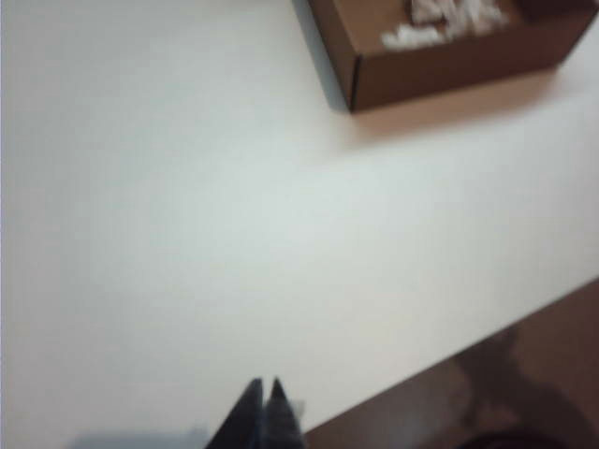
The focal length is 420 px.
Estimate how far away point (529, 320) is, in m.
0.330
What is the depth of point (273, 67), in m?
0.390
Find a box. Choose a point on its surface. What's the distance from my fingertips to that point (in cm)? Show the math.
Where the fingertips would meet: at (265, 395), depth ≈ 9.5 cm
Box: at (377, 75), depth ≈ 33.7 cm
Forward = object depth - fingertip depth = 33.7 - 9.5 = 24.2 cm
Right of the fingertips ≈ 6.5 cm
Down from the fingertips ≈ -15.7 cm
Distance = sqrt(forward^2 + right^2 + down^2) = sqrt(24.2^2 + 6.5^2 + (-15.7)^2) = 29.6 cm
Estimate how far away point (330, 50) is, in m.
0.377
